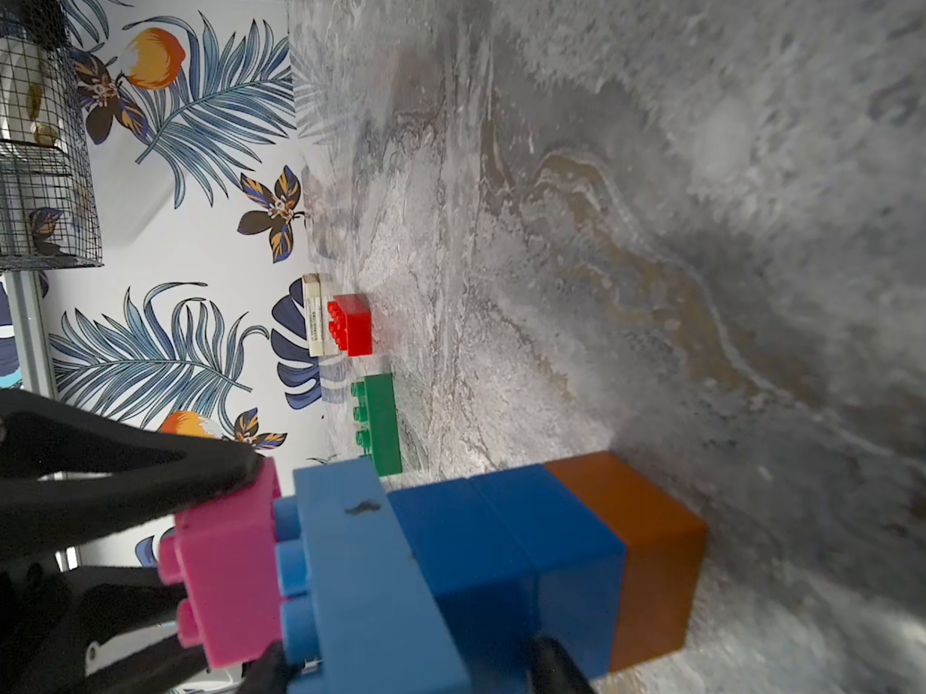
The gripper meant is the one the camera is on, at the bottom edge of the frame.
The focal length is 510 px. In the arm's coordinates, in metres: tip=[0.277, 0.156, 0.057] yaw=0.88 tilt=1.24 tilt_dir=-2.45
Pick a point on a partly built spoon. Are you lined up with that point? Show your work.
Partly built spoon: pixel (506, 566)
Going straight down, the gripper lands at: (665, 602)
Offset right in the picture ≈ 0.005 m (measured parallel to the ground, though from here the point appears left of the landing spot)
Offset up in the picture ≈ 0.022 m
Picture right, in the arm's axes = (cos(yaw), sin(yaw)) = (cos(0.88), sin(0.88)) = (0.637, 0.771)
Picture up, in the arm's axes = (-sin(yaw), cos(yaw)) = (-0.771, 0.637)
Move = offset right * picture right + offset up * picture up = 0.005 * (0.637, 0.771) + 0.022 * (-0.771, 0.637) = (-0.014, 0.018) m
Goal = tip + move = (0.277, 0.156) + (-0.014, 0.018) = (0.263, 0.174) m
Length of the move = sqrt((-0.014)^2 + 0.018^2) = 0.023 m
Lined up (within 0.02 m)? 0.023 >= 0.02, so no
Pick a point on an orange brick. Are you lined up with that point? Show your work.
Orange brick: pixel (652, 560)
Going straight down, the gripper lands at: (665, 602)
Offset right in the picture ≈ 0.009 m (measured parallel to the ground, though from here the point appears left of the landing spot)
Offset up in the picture ≈ 0.019 m
Picture right, in the arm's axes = (cos(yaw), sin(yaw)) = (cos(0.88), sin(0.88)) = (0.637, 0.771)
Picture up, in the arm's axes = (-sin(yaw), cos(yaw)) = (-0.771, 0.637)
Move = offset right * picture right + offset up * picture up = 0.009 * (0.637, 0.771) + 0.019 * (-0.771, 0.637) = (-0.009, 0.019) m
Goal = tip + move = (0.277, 0.156) + (-0.009, 0.019) = (0.268, 0.175) m
Length of the move = sqrt((-0.009)^2 + 0.019^2) = 0.021 m
Lined up (within 0.02 m)? 0.021 >= 0.02, so no
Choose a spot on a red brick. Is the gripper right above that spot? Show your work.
Red brick: pixel (351, 325)
Going straight down, the gripper lands at: (665, 602)
Offset right in the picture ≈ -0.287 m
Offset up in the picture ≈ 0.012 m
Picture right, in the arm's axes = (cos(yaw), sin(yaw)) = (cos(0.88), sin(0.88)) = (0.637, 0.771)
Picture up, in the arm's axes = (-sin(yaw), cos(yaw)) = (-0.771, 0.637)
Move = offset right * picture right + offset up * picture up = -0.287 * (0.637, 0.771) + 0.012 * (-0.771, 0.637) = (-0.192, -0.214) m
Goal = tip + move = (0.277, 0.156) + (-0.192, -0.214) = (0.085, -0.058) m
Length of the move = sqrt((-0.192)^2 + (-0.214)^2) = 0.288 m
Lined up (within 0.02 m)? 0.288 >= 0.02, so no
